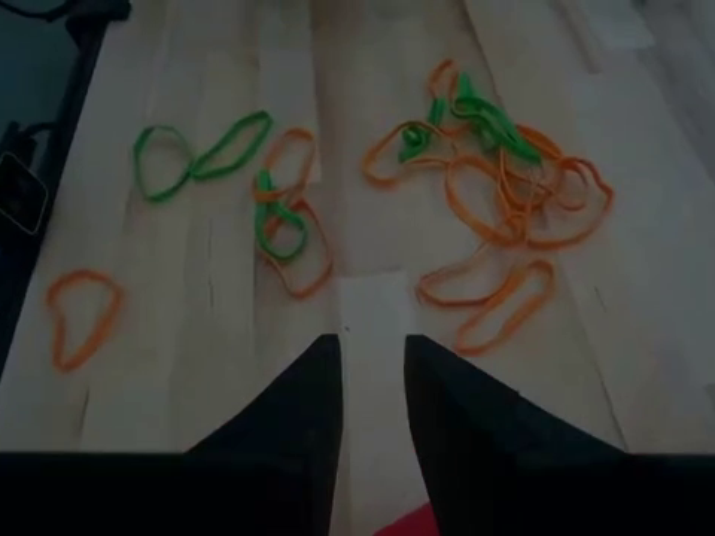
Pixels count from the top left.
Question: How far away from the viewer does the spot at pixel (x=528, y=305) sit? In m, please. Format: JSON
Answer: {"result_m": 0.279}

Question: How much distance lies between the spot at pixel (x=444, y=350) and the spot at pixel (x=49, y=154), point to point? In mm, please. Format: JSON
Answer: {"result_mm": 380}

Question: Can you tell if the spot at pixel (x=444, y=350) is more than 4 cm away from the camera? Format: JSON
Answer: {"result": true}

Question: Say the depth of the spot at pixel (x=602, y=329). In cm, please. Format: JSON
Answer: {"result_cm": 27.0}

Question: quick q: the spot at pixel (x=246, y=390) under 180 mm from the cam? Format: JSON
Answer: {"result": false}

